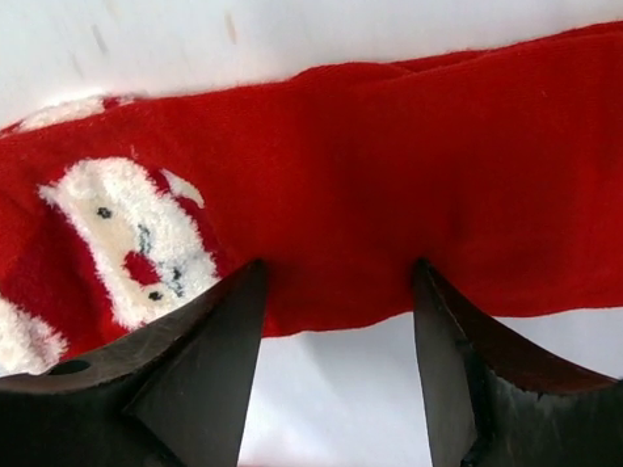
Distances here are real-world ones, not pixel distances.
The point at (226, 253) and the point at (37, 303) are 55 millimetres apart.
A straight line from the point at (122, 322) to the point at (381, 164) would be 91 millimetres long.
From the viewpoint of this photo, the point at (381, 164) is 127 millimetres away.
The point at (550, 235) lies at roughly 131 millimetres from the camera.
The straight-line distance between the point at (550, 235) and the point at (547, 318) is 38 millimetres.
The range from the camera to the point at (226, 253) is 146 millimetres.
